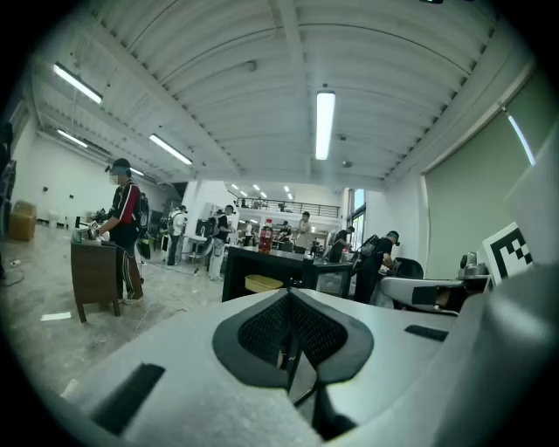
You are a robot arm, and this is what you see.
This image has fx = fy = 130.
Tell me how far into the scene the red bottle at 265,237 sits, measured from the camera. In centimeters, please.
60 centimeters
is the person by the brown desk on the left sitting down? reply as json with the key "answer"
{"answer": "no"}
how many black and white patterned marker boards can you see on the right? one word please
one
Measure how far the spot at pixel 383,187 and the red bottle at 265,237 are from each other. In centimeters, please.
341 centimeters
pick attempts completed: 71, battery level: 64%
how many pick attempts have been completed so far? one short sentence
71 pick attempts have been completed.
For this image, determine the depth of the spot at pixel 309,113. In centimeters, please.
151 centimeters
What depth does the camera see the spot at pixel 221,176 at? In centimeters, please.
359 centimeters
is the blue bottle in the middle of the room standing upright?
the bottle in the middle is standing upright, but it's red, not blue.
